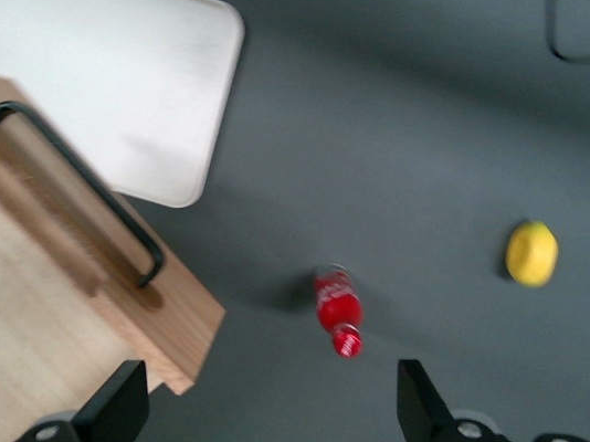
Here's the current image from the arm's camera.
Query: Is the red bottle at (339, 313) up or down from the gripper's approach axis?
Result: Down.
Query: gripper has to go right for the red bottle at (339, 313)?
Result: yes
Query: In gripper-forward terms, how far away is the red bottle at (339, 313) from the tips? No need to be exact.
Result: About 31 cm.
